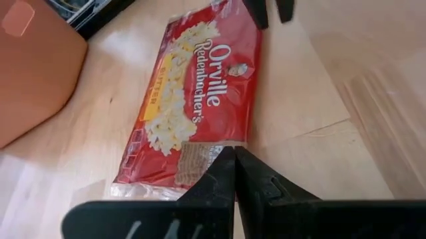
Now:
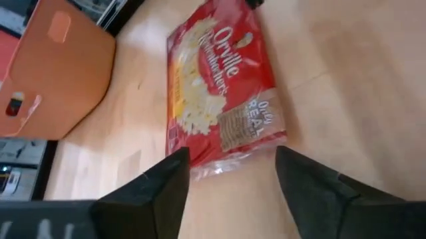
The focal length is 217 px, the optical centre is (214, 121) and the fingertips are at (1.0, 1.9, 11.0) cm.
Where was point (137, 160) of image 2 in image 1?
[100, 192]
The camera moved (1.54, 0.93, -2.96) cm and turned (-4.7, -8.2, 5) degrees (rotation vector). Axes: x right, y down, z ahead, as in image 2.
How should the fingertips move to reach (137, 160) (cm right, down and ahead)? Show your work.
In image 1: (100, 192)
Lens distortion: small
With the camera's turn undone = (100, 192) rotated by (4.7, 8.2, -5) degrees = (144, 177)
Parallax in y = 177 − 160 = 17 px
Pixels from centre = 177 − 121 = 56 px
Depth = (focal length × move down − pixels from centre × move ahead) ÷ parallax = (217 × 0.93 − 56 × (-2.96)) ÷ 17 = (201.81 − (-165.76)) ÷ 17 = 367.57 ÷ 17 = 21.6 cm
Right of the camera ≈ -7.8 cm
Down from the camera ≈ 4.0 cm
Offset = (right, down, depth) − fingertips = (-7.8, 4.0, 21.6) − (1.0, 1.9, 11.0) = (-8.8, 2.1, 10.6) cm
Between the fingers? no
